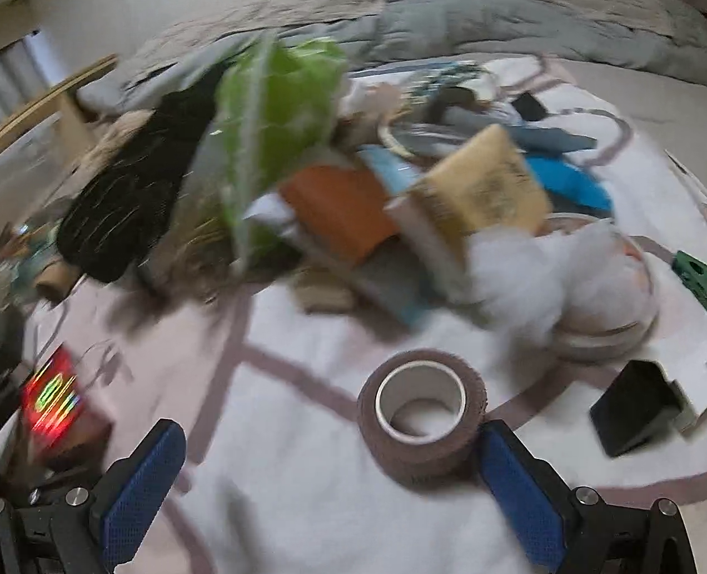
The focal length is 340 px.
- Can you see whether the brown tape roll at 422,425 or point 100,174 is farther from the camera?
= point 100,174
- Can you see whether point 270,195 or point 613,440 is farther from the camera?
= point 270,195
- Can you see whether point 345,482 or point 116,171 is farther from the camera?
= point 116,171
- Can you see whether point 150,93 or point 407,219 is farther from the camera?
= point 150,93
